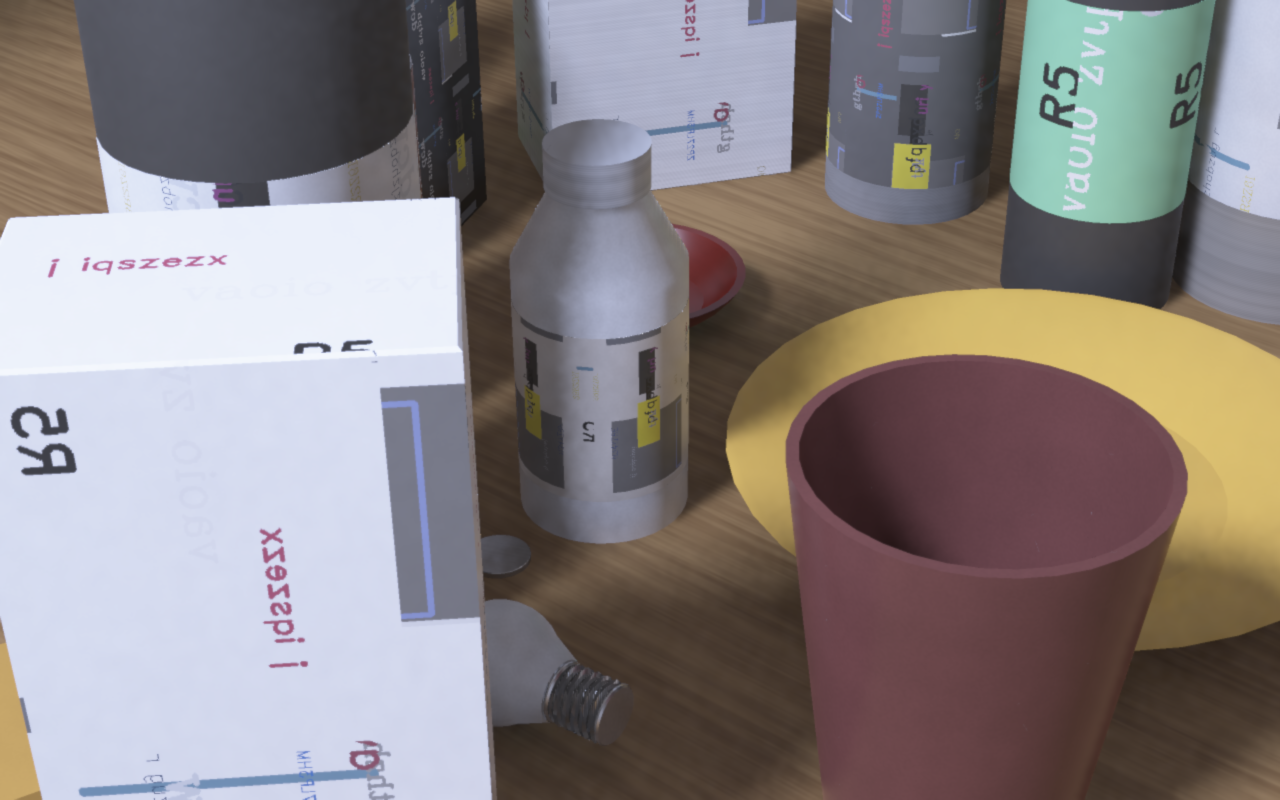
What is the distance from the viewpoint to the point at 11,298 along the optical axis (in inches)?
14.53

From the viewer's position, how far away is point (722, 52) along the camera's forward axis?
0.76 meters

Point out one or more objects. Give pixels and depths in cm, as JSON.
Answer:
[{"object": "bottle", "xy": [601, 341], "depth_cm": 54.7}, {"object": "coin", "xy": [504, 556], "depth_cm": 57.5}]

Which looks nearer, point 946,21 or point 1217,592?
point 1217,592

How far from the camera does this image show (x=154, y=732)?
39.4cm

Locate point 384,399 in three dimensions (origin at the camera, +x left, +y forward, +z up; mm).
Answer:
(46, 357, 0)

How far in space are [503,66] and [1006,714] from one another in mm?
530

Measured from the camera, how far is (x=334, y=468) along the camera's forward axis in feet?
1.19

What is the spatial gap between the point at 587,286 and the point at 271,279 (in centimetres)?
17.5

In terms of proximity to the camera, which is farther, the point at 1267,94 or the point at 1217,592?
the point at 1267,94

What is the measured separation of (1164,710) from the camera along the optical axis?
520 mm

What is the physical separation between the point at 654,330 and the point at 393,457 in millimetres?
196

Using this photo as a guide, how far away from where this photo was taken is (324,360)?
1.153ft

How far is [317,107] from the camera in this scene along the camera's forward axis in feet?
1.46

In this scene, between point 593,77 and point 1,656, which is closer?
point 1,656

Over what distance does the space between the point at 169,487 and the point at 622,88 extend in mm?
419

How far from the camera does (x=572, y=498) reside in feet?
1.89

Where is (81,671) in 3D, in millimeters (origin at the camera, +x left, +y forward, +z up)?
(108, 384, -53)
